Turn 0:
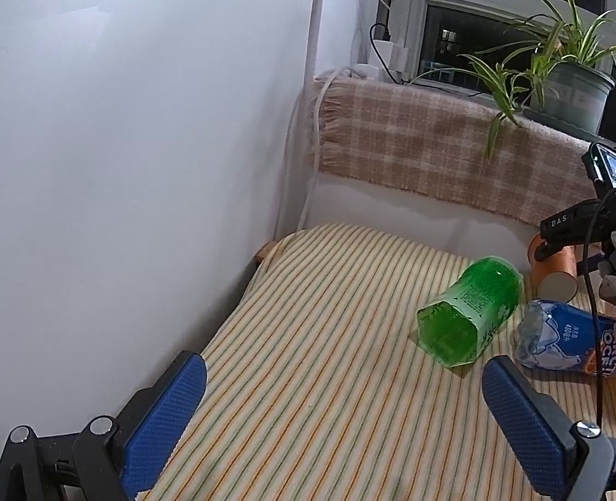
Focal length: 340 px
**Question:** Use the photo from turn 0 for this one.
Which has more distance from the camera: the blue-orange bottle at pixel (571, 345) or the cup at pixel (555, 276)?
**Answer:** the cup

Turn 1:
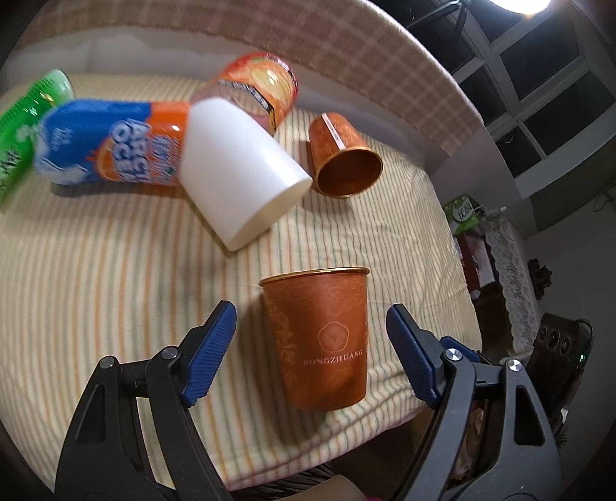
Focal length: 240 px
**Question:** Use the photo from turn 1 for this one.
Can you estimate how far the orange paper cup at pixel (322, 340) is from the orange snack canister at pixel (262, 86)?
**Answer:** around 0.18 meters

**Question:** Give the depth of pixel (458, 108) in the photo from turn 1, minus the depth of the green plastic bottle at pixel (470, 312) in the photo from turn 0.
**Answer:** 0.11 meters

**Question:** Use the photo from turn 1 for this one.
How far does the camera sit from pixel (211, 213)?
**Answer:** around 0.14 meters

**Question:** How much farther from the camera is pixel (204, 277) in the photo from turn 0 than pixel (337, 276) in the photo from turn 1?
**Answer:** 0.21 meters

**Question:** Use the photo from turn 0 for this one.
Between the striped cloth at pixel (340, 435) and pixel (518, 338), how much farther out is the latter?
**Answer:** around 0.06 meters

